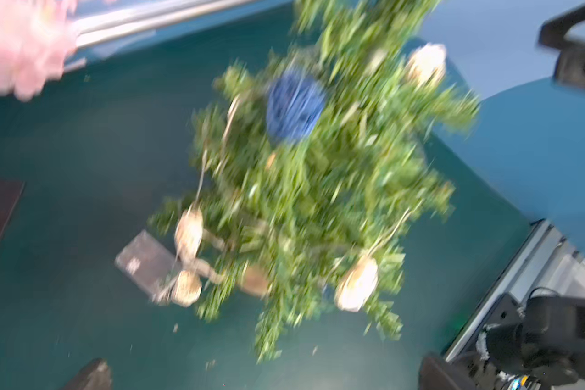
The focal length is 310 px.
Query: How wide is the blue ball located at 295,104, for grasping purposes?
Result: 2.7 centimetres
